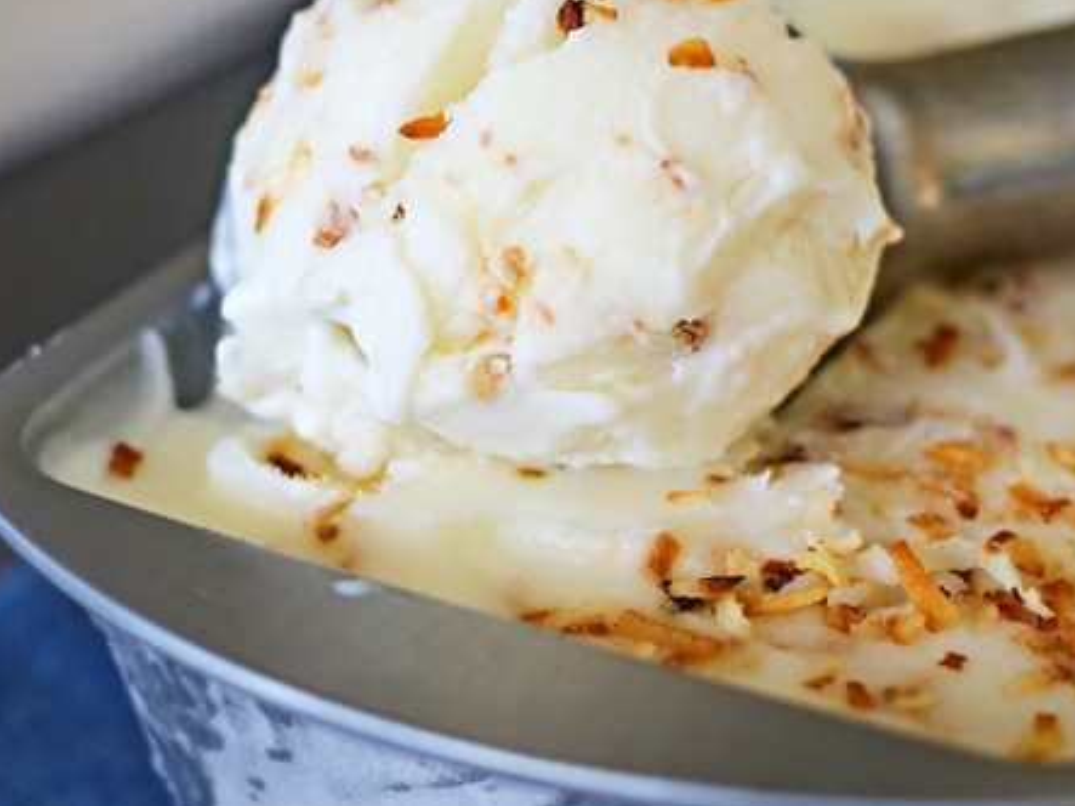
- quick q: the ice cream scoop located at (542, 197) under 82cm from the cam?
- Yes.
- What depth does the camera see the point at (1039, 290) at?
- 44.4cm.
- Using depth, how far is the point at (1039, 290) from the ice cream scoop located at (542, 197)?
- 7.5cm.
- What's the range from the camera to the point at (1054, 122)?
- 44.2cm.
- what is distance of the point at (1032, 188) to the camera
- 44.1cm.
